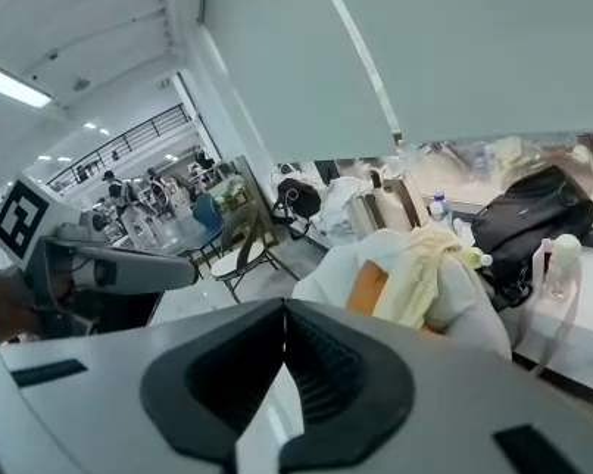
[request] From the camera's point of view, how much farther is pixel [264, 245] than pixel [420, 72]?
(A) 29 cm
(B) 193 cm
(C) 103 cm
(D) 55 cm
[reply] C
[request] Give me the depth of pixel [175, 52].
(A) 222 cm
(B) 115 cm
[reply] A
[request] Give me the direct distance from pixel [227, 118] to pixel [247, 183].
(A) 148 cm
(B) 78 cm
[reply] B
[request] Need the closer of pixel [278, 284] and pixel [315, 277] to the camera.
(A) pixel [315, 277]
(B) pixel [278, 284]
[reply] A
